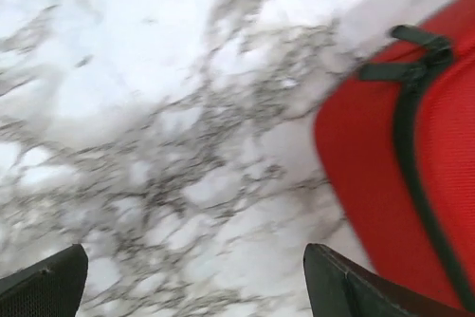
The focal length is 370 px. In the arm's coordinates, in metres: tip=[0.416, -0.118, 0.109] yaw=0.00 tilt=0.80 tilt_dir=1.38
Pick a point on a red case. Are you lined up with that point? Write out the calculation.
Red case: at (415, 132)
Going straight down, the gripper lands at: (174, 221)
Gap right in the image ~ 0.112 m
Gap up in the image ~ 0.051 m
Image right, in the arm's axes = (cos(yaw), sin(yaw)) = (cos(0.00), sin(0.00)) = (1.000, 0.000)
Image up, in the arm's axes = (-sin(yaw), cos(yaw)) = (0.000, 1.000)
Move = gap right * image right + gap up * image up = 0.112 * (1.000, 0.000) + 0.051 * (0.000, 1.000) = (0.112, 0.051) m
New position = tip + move = (0.416, -0.118) + (0.112, 0.051) = (0.528, -0.067) m
Length of the move = sqrt(0.112**2 + 0.051**2) = 0.123 m
Lined up (within 0.02 m)? 0.123 >= 0.02, so no
